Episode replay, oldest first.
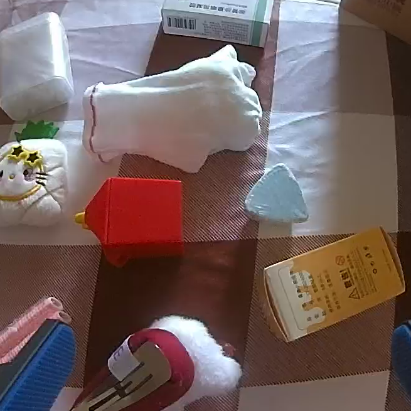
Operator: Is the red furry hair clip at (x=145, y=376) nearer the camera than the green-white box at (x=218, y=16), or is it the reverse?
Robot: red furry hair clip
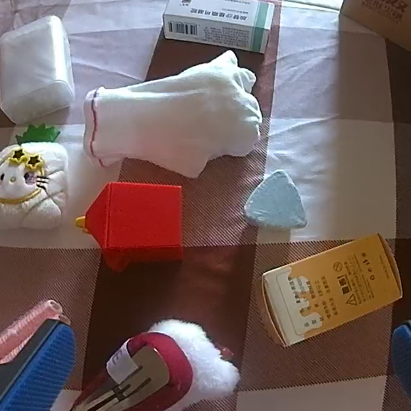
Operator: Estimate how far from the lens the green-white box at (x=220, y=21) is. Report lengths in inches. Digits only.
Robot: 11.6
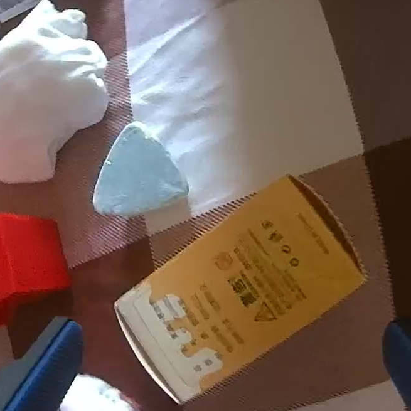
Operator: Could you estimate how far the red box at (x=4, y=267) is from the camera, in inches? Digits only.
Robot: 5.8
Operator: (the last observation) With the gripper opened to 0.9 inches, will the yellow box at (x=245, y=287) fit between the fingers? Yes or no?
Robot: No
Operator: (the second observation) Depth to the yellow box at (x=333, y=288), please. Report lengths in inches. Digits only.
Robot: 8.6
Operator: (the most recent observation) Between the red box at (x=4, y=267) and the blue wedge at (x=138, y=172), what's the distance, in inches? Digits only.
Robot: 2.9
